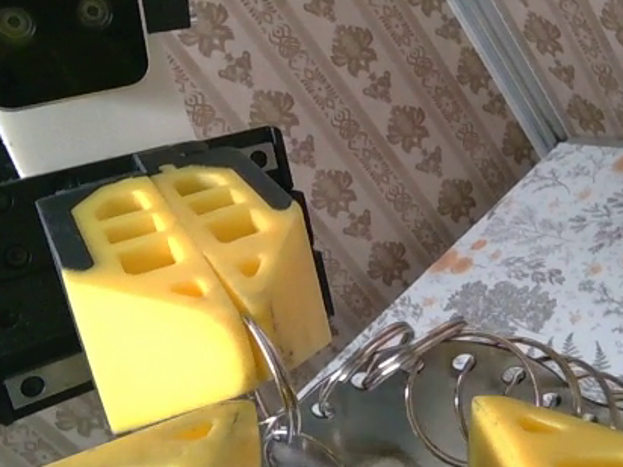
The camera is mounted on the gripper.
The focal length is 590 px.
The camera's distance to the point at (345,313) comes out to 86.1 cm.
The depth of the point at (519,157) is 90.2 cm.
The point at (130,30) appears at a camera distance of 16.0 cm.
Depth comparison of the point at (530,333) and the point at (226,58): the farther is the point at (226,58).
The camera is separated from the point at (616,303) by 55.2 cm.
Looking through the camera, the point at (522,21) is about 78.0 cm away.
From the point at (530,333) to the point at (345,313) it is 31.6 cm.
